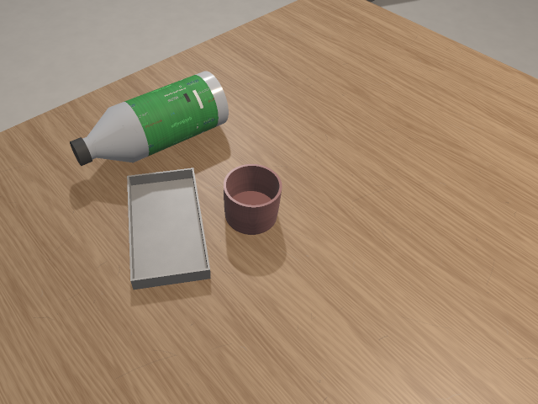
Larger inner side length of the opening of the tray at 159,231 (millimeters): 135 millimeters
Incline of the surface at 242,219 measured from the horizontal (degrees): 89°
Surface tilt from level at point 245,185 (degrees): 88°
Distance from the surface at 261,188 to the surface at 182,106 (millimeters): 132 millimeters
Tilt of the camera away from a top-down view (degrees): 41°
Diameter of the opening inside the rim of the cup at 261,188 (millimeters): 55 millimeters
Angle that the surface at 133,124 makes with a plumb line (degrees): 52°
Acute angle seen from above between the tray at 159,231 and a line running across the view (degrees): 77°
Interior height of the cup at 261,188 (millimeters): 39 millimeters
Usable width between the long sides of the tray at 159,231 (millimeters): 72 millimeters
